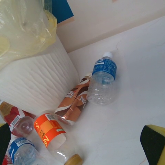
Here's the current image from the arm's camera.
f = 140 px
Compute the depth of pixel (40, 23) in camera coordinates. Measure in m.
Around 0.230 m
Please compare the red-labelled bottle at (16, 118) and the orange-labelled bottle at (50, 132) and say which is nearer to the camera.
The orange-labelled bottle
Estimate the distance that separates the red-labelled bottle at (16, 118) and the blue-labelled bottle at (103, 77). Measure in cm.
Around 27.1 cm
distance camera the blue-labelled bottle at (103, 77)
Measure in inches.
Around 13.9 in
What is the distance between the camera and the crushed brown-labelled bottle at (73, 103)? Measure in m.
Around 0.342 m
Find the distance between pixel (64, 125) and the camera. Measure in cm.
Around 37.2 cm
